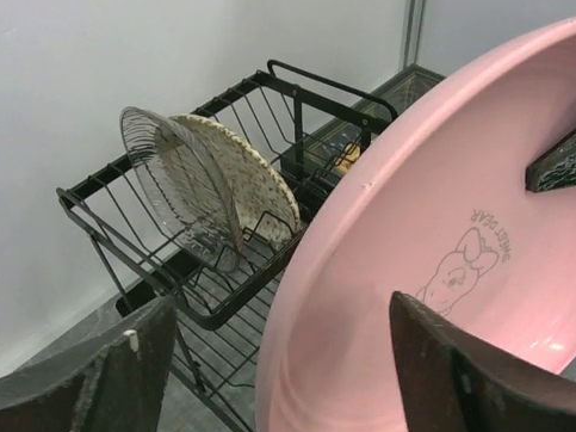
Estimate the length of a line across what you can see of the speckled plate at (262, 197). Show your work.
Real span: about 11.3 cm
Edges: (208, 118), (286, 240)
Apparent span = sqrt((286 - 208)^2 + (240 - 118)^2) = 145 px
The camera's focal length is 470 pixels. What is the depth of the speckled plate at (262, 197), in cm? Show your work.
Depth = focal length * real span / apparent span = 470 * 11.3 / 145 = 36.6 cm
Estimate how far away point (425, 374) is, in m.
0.111
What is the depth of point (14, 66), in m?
0.446
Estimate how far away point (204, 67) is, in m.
0.610
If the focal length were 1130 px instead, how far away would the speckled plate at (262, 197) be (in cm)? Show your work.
Depth = focal length * real span / apparent span = 1130 * 11.3 / 145 = 88.1 cm
